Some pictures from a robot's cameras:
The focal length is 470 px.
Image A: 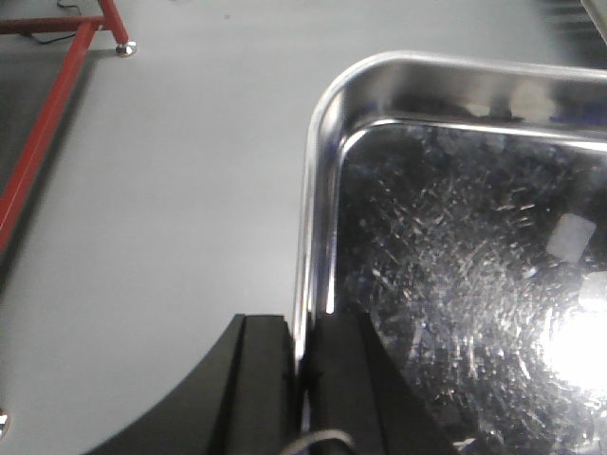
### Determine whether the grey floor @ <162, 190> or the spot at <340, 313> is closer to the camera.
spot at <340, 313>

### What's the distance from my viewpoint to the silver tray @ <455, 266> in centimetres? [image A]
18.2

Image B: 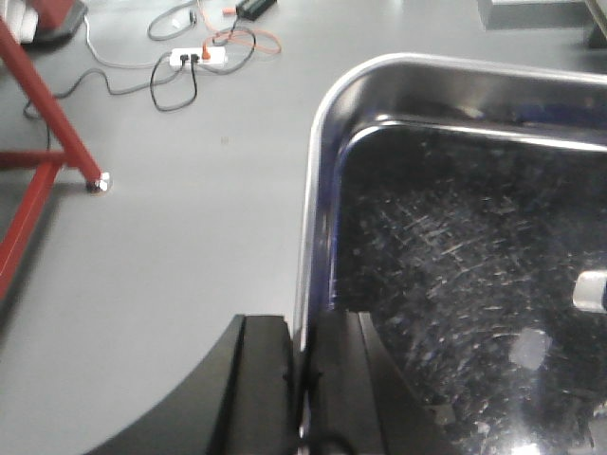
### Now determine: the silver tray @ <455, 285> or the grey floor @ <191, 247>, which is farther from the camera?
grey floor

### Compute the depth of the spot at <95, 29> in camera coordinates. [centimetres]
218.4

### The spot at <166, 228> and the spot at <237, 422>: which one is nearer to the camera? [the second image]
spot at <237, 422>

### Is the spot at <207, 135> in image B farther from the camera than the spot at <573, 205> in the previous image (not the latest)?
yes

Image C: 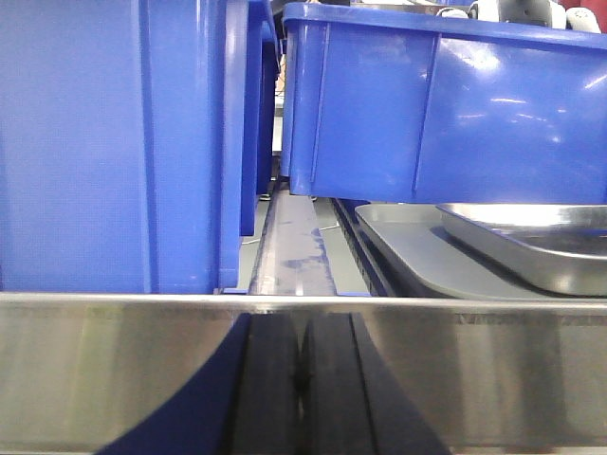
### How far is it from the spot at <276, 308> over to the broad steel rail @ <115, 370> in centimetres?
7.4

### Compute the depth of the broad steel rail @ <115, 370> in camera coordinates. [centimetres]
20.0

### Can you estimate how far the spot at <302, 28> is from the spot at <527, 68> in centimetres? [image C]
21.9

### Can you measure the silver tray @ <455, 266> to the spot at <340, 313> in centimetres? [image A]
7.9

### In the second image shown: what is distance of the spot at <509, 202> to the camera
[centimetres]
22.8

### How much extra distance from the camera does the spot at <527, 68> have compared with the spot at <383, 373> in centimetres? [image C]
36.5

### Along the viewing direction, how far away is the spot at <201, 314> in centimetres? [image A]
126.1

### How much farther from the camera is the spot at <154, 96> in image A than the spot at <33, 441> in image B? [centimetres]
58.9

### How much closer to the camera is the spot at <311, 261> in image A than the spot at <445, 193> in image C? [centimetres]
29.4

